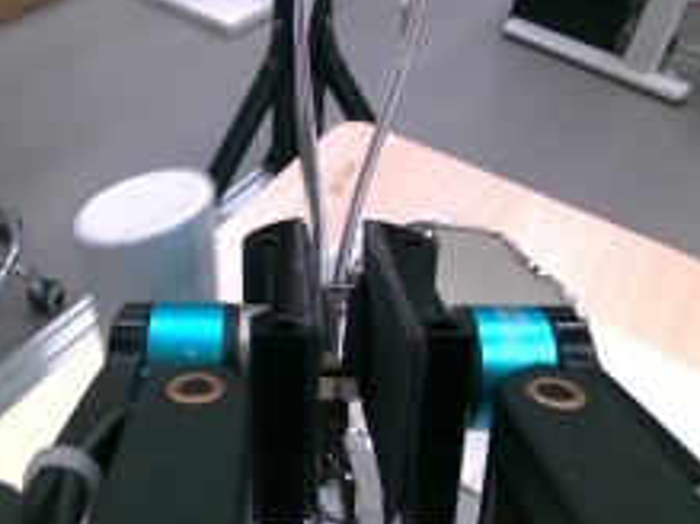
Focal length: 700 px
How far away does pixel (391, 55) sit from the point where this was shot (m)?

1.891 m.

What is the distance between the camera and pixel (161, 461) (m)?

0.059 m.

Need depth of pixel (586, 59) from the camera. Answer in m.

1.886 m.

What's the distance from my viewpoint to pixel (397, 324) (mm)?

85 mm.

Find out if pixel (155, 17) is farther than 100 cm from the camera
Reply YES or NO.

YES.

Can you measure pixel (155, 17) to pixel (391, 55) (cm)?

69.0 cm.

